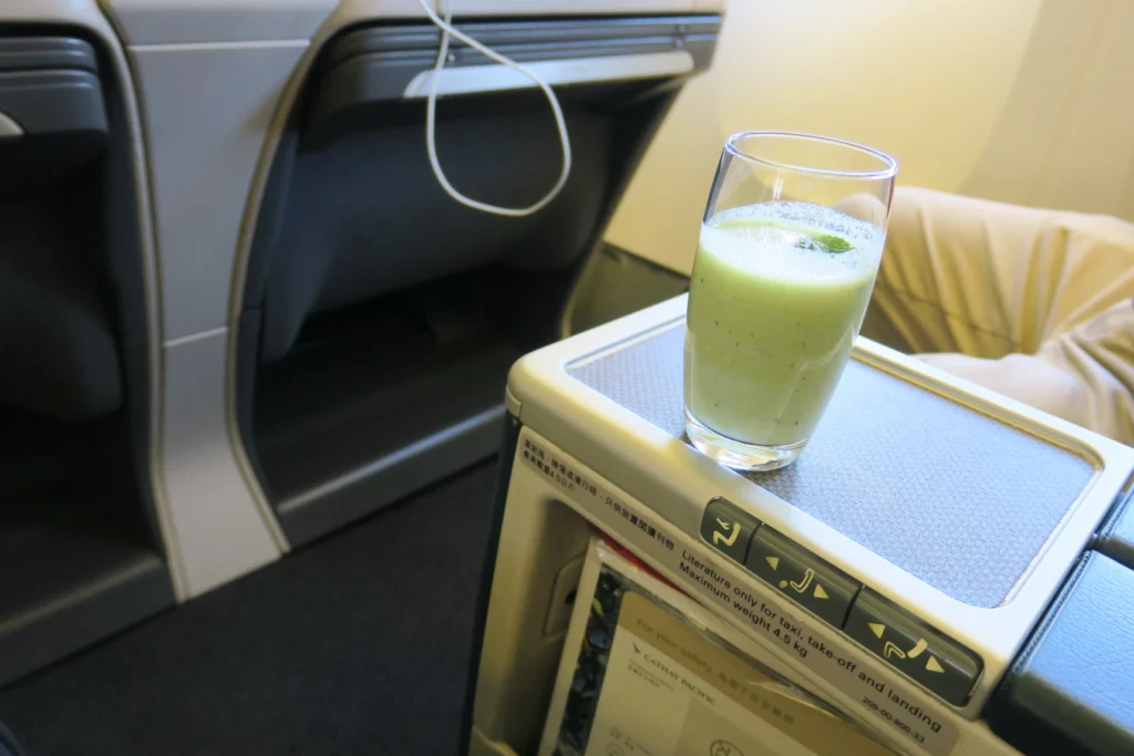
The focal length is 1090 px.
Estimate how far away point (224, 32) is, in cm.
54.6
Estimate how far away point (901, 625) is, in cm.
35.5
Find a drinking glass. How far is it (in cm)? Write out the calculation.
Pixel: (781, 290)
Endpoints: (733, 467), (818, 136)
Span in pixels = √((818 − 733)² + (467 − 136)²) = 342 px
Actual span ≈ 12.3 cm
Distance from the camera = focal length × actual span / span in pixels = 1090 × 12.3 / 342 = 39.2 cm
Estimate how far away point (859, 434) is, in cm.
44.8
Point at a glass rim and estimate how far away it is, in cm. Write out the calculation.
Pixel: (813, 171)
Endpoints: (724, 141), (897, 168)
Span in pixels = √((897 − 724)² + (168 − 141)²) = 175 px
Actual span ≈ 6.3 cm
Distance from the camera = focal length × actual span / span in pixels = 1090 × 6.3 / 175 = 39.2 cm
